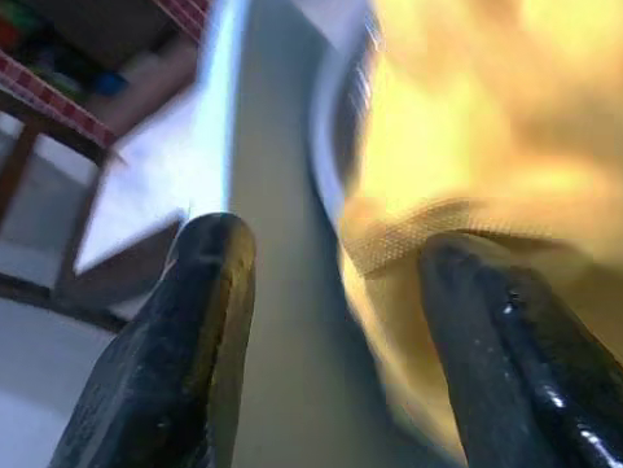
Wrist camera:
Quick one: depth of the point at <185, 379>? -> 6.0 cm
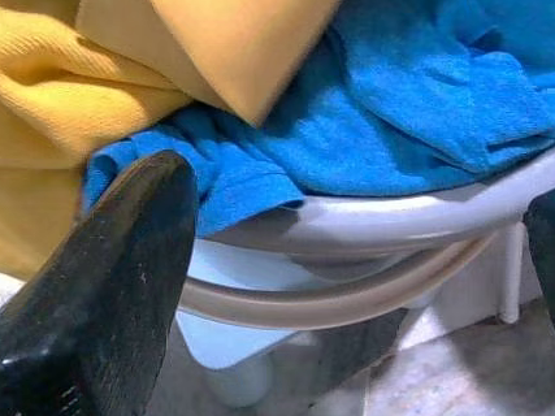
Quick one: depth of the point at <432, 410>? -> 69.9 cm
